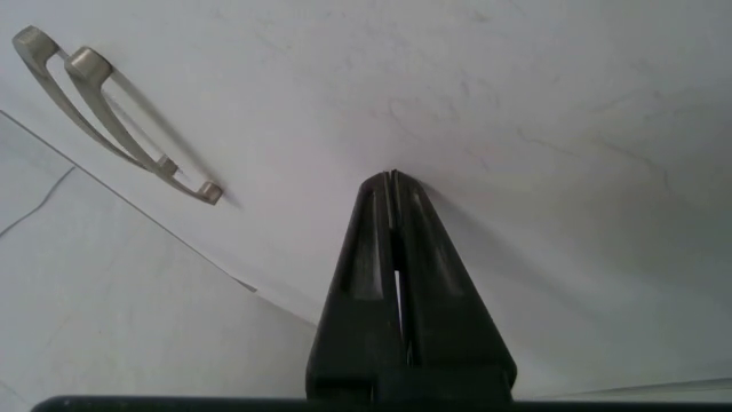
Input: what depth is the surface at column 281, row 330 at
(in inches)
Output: 31.8 in
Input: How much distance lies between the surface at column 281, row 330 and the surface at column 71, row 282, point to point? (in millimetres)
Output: 583 mm
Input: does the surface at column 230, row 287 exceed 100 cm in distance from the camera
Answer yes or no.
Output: No
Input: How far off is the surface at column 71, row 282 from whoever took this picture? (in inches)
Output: 37.1 in
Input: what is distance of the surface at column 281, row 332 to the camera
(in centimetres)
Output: 80.4 cm
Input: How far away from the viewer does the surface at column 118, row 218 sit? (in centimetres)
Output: 101.1 cm
